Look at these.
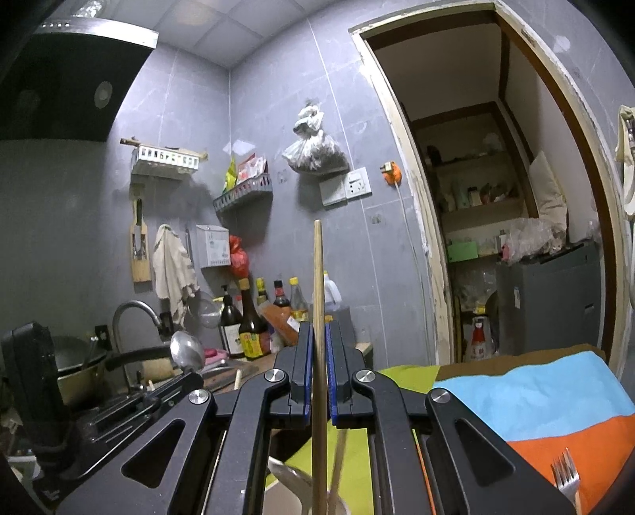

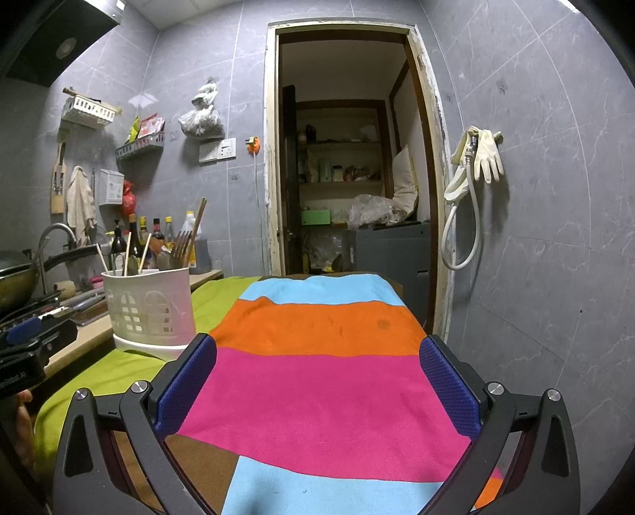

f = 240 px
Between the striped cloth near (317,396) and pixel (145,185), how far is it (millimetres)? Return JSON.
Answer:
{"answer_mm": 1191}
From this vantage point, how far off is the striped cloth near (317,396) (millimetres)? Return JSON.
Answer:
{"answer_mm": 225}
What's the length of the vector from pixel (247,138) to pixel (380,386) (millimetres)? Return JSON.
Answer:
{"answer_mm": 982}
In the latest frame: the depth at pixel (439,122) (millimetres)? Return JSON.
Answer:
{"answer_mm": 825}
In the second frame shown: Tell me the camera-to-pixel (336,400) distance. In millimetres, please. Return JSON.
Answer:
{"answer_mm": 214}
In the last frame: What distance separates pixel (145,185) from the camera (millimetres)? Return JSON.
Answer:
{"answer_mm": 923}
